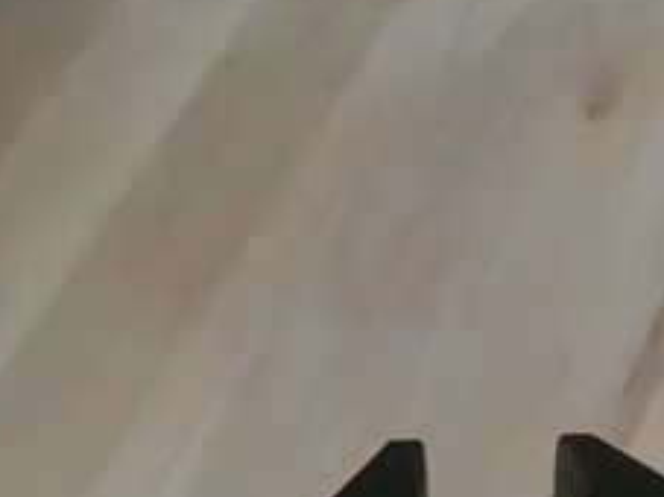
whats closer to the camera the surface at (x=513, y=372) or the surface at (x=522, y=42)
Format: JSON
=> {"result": "surface at (x=513, y=372)"}
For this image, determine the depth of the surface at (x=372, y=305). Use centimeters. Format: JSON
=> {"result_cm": 32.9}
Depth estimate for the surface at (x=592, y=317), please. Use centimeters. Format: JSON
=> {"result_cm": 32.8}
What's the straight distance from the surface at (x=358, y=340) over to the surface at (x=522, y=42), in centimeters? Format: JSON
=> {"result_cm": 13.8}
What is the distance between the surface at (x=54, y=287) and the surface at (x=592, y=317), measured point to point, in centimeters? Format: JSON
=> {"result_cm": 18.7}
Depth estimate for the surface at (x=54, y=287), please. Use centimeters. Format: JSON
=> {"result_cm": 33.1}
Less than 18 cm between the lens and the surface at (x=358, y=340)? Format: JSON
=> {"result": false}
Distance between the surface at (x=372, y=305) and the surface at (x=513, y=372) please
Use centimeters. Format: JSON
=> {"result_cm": 5.4}
